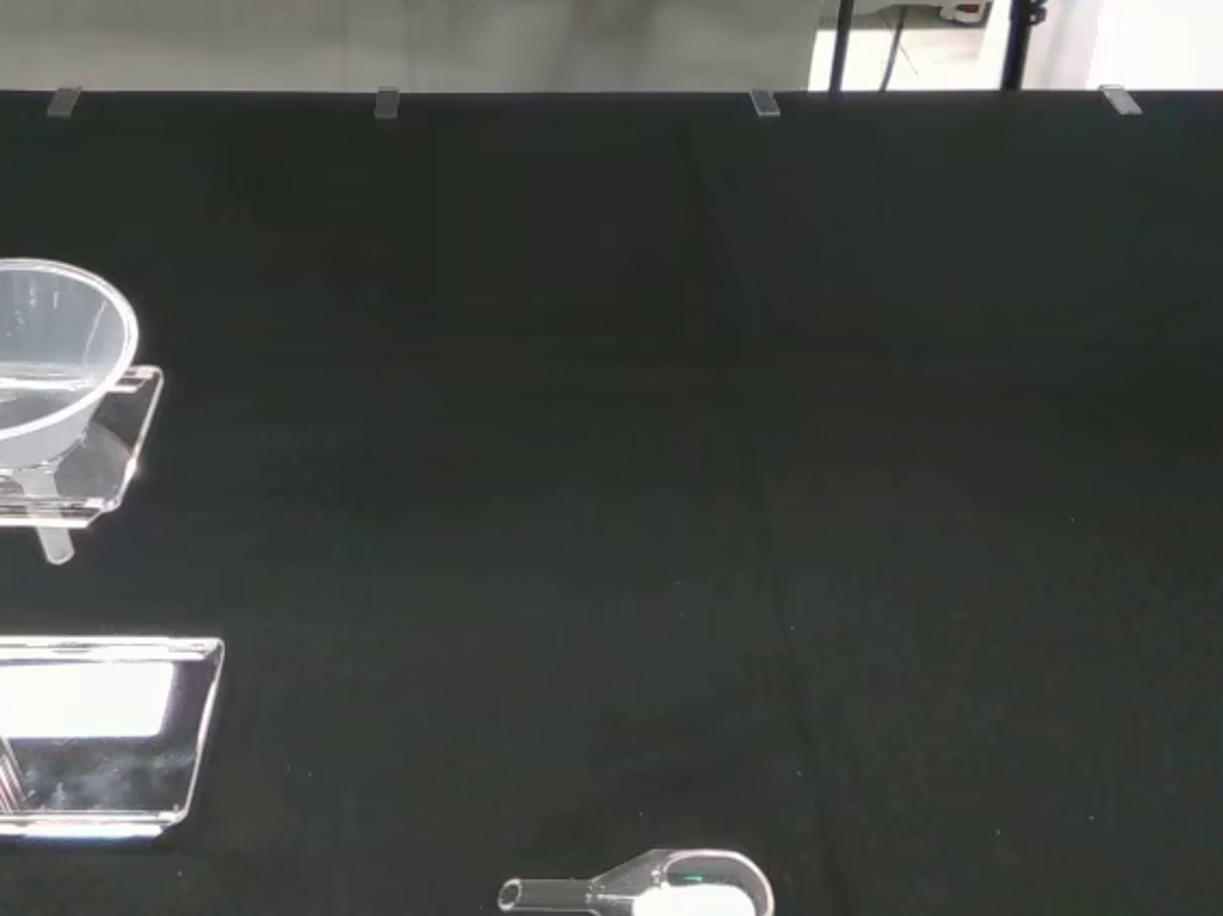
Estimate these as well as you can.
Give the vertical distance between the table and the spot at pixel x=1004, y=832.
about 0.0 centimetres

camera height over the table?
about 49.5 centimetres

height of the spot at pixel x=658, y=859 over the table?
about 2.1 centimetres

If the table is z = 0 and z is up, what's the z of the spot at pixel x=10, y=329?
about 19.8 centimetres

